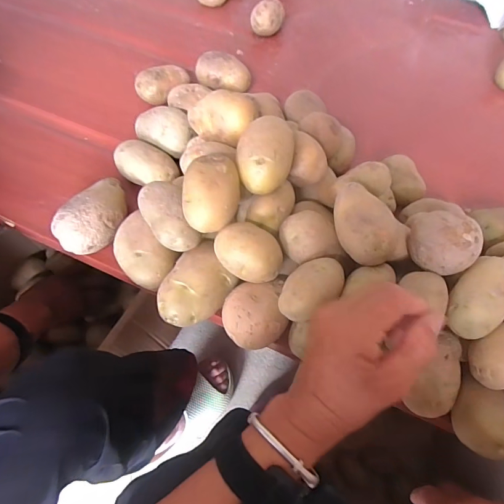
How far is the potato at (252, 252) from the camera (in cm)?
31.9
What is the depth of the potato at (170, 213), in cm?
34.4
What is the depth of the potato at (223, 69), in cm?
49.7
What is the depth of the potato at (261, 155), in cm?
32.8
